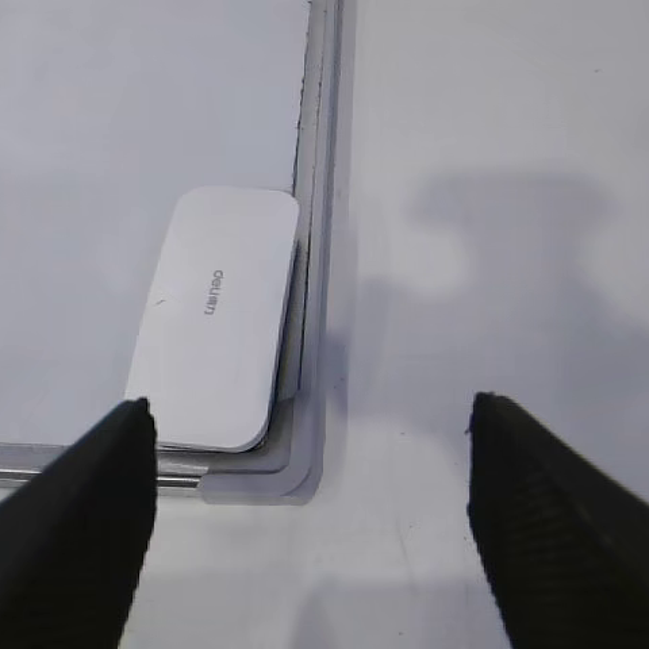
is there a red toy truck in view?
no, there's no red toy truck here.
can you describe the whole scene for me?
a flat white rectangular item with rounded corners and small grey lettering rests on the corner of a whiteboard-like panel with a grey frame. the panel is on a plain white surface, with a soft shadow falling on the right. two dark gripper fingers reach in from the bottom corners.
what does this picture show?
it shows a gripper's view of a white rounded rectangular item lying on the corner of a framed white panel.
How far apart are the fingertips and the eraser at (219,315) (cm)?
17.2 cm
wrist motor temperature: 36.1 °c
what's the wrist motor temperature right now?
the wrist motor is at 36.1 °c.
